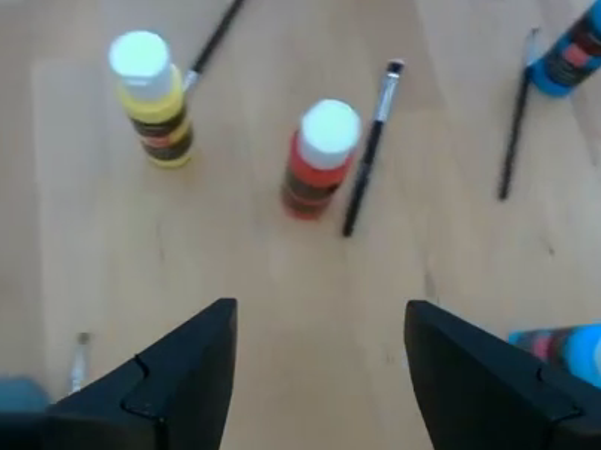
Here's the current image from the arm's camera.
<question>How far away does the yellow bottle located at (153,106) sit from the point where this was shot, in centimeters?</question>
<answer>24.0cm</answer>
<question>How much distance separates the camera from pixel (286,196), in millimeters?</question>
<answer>300mm</answer>
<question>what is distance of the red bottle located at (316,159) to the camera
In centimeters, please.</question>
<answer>22.8cm</answer>
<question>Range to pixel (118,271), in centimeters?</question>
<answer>29.0cm</answer>
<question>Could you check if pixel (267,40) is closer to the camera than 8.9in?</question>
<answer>nope</answer>
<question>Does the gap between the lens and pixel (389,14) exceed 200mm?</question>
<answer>yep</answer>
